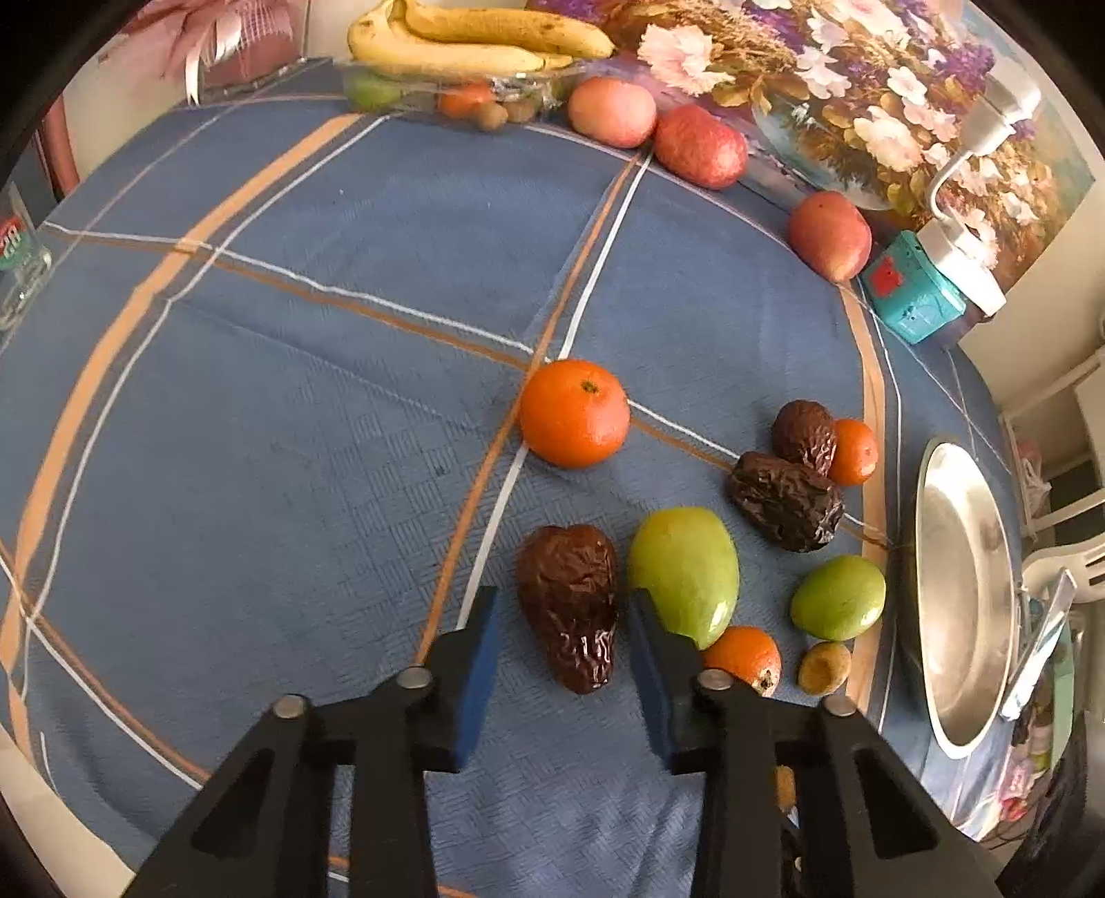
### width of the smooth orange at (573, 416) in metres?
0.037 m

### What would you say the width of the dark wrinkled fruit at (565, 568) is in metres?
0.028 m

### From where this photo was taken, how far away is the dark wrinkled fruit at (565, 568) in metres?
0.120 m

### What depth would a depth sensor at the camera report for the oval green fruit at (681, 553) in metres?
0.126 m

